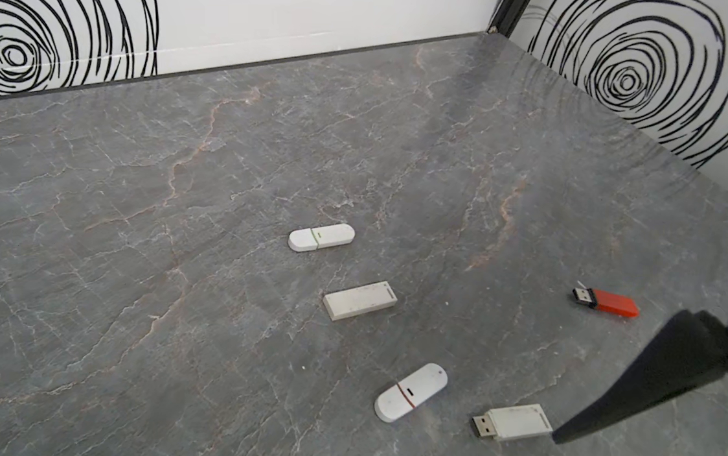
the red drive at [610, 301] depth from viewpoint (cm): 42.8
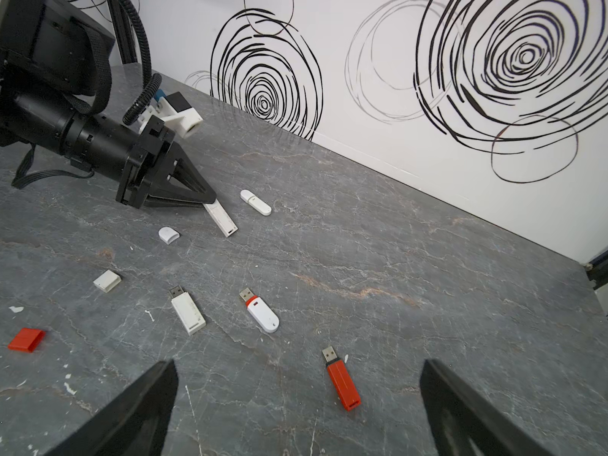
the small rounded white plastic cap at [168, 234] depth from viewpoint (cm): 32.0
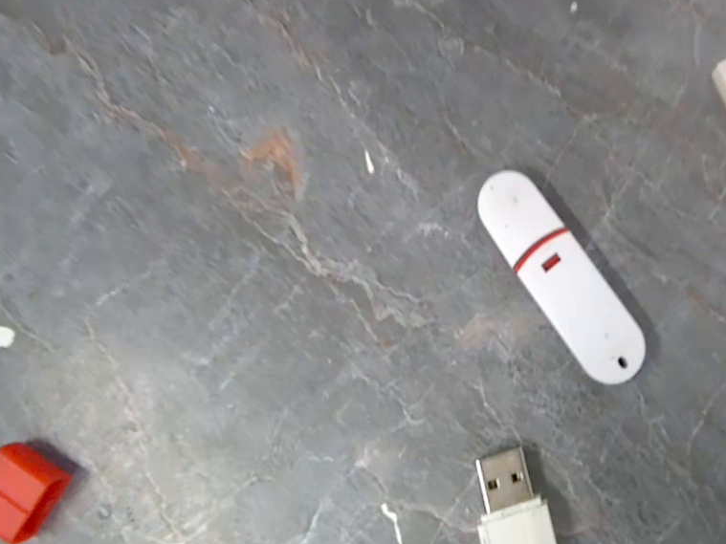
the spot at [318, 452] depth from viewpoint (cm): 17.8
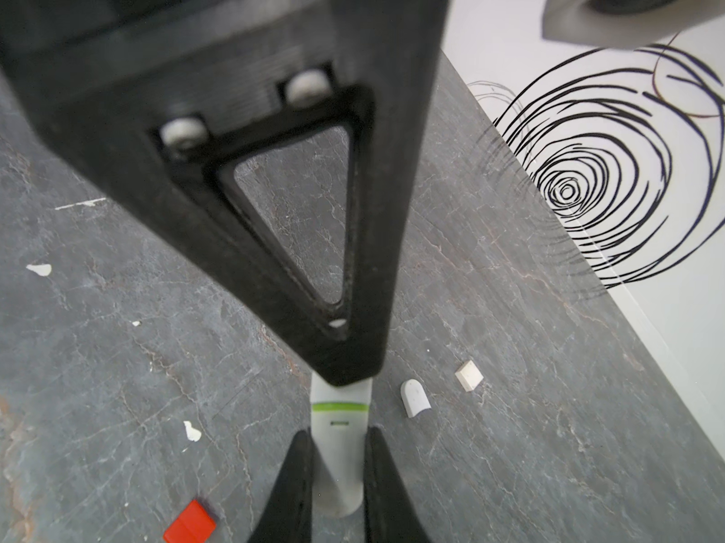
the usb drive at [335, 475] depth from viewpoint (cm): 9.2
